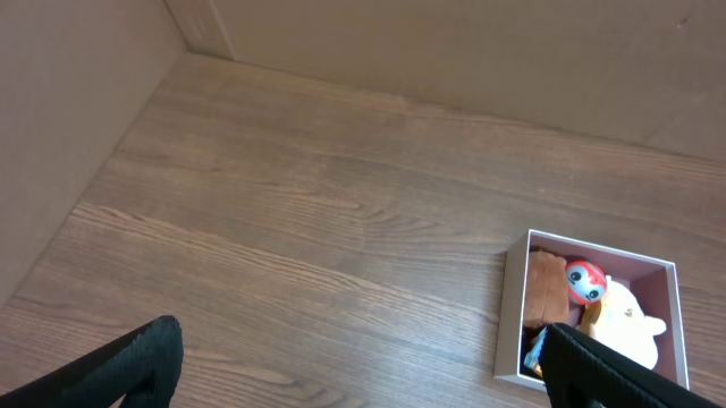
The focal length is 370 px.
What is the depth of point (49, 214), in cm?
58.0
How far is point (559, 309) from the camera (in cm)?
47.4
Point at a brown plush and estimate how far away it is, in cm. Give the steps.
Position in the image: (546, 295)
Endpoints: (545, 323), (550, 254)
Apparent span = sqrt((550 - 545)^2 + (323 - 254)^2) = 69 px
True span ≈ 9.1 cm
Depth = focal length * true span / apparent span = 370 * 9.1 / 69 = 48.8 cm
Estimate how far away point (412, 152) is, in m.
0.673
